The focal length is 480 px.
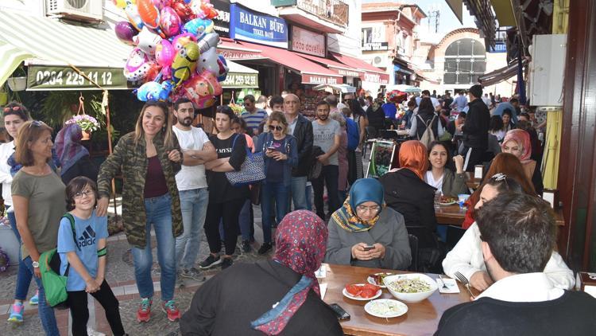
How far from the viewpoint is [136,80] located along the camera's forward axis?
7.14 metres

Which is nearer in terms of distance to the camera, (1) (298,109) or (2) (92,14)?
(1) (298,109)

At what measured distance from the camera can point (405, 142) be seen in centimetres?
470

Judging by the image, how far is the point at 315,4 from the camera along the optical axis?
1794 centimetres

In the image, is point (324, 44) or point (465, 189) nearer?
point (465, 189)

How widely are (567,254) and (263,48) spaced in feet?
40.4

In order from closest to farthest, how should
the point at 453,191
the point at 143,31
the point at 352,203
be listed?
the point at 352,203 < the point at 453,191 < the point at 143,31

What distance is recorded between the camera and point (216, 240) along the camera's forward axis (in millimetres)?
5449

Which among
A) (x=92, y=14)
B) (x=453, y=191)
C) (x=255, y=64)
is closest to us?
(x=453, y=191)

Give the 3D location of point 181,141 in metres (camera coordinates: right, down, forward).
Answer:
(-1.14, -0.26, 4.65)

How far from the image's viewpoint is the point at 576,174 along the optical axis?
171 inches

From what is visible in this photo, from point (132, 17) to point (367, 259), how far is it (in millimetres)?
5707

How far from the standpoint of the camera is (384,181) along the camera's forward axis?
4418 millimetres

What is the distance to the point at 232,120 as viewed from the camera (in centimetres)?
546

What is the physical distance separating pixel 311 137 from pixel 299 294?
14.9 feet

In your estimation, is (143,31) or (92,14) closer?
(143,31)

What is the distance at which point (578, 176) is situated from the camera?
169 inches

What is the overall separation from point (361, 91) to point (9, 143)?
698 inches

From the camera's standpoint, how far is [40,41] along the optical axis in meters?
7.46

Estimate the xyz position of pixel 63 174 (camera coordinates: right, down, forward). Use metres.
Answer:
(-2.36, 0.07, 4.79)

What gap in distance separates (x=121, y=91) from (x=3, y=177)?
16.7 ft

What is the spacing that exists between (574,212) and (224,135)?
11.6 feet

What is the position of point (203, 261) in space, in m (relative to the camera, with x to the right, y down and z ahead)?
(-1.10, 1.08, 5.51)
